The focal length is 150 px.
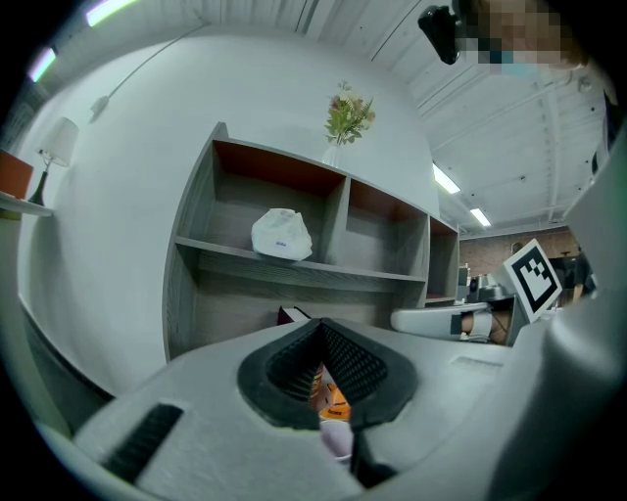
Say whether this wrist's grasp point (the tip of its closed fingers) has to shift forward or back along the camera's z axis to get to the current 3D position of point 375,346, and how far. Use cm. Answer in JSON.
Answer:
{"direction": "back", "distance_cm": 4.7}

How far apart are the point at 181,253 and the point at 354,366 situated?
31.4cm

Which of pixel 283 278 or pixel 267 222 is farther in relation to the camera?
pixel 283 278

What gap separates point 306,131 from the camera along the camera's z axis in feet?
1.40

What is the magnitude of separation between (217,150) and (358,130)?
0.38 m

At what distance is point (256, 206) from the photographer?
358 millimetres

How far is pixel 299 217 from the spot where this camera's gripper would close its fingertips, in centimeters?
16.9

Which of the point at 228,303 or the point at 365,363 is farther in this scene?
the point at 228,303

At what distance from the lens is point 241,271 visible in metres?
0.33

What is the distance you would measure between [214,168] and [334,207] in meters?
0.29

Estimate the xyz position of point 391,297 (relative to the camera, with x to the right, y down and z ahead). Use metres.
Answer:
(0.266, 0.175, 0.486)

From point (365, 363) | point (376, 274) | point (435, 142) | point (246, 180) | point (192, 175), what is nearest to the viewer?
point (365, 363)

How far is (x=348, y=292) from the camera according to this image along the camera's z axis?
1.416 ft

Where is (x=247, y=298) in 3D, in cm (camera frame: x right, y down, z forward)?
(-17.4, 12.3, 33.6)

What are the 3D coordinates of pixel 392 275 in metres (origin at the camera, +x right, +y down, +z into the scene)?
(0.182, 0.063, 0.334)

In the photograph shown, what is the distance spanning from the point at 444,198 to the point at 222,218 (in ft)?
9.98

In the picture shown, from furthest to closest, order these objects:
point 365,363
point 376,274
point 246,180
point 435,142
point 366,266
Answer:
point 435,142
point 366,266
point 246,180
point 376,274
point 365,363

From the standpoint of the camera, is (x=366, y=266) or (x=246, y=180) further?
(x=366, y=266)

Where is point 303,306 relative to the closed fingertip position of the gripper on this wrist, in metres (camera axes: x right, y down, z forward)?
(-0.047, 0.103, 0.275)

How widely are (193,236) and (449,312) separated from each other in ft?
1.36

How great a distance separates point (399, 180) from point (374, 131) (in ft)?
0.84

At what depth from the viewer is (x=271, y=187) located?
1.228 ft

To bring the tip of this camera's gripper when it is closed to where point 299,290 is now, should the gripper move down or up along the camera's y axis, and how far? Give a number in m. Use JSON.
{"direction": "down", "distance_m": 0.055}

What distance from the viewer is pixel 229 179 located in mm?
336

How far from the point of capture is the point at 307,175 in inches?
12.89

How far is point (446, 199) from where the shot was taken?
2.02 metres

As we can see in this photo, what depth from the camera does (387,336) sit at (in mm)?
73
